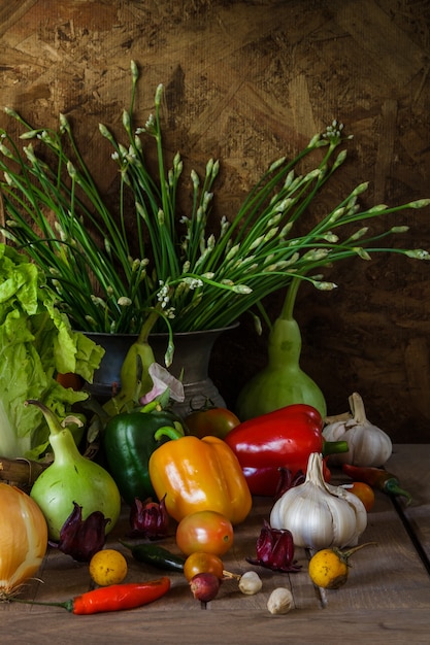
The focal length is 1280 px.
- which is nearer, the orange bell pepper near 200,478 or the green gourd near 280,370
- the orange bell pepper
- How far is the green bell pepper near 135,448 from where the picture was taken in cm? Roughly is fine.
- 115 cm
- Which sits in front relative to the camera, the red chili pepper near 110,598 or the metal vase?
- the red chili pepper
